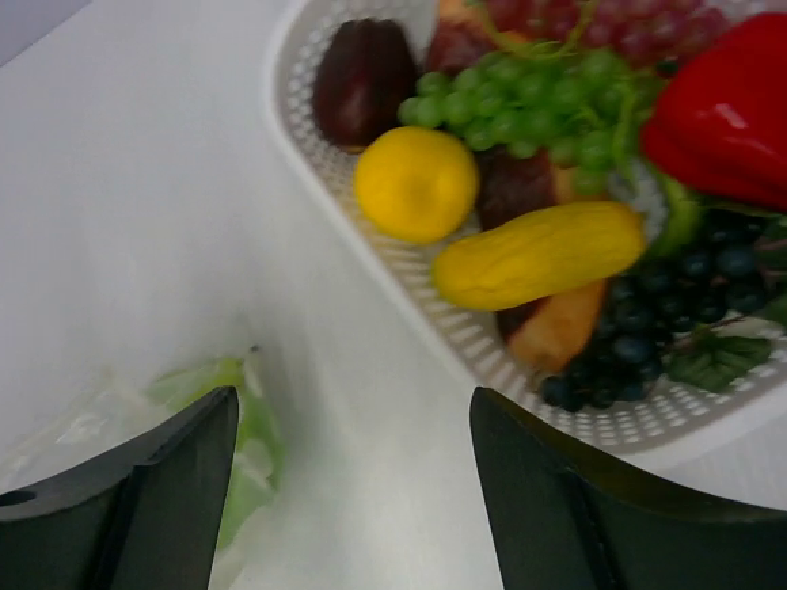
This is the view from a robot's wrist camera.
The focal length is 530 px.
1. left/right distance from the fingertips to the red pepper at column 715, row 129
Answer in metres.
0.164 m to the right
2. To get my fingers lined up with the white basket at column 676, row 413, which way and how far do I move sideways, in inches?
6.6 in to the right
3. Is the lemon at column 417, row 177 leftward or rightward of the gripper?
right
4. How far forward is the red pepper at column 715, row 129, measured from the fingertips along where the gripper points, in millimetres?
141 mm
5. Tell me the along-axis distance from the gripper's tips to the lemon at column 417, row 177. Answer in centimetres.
18.7 cm
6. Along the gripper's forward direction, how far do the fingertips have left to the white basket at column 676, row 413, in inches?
2.5 in
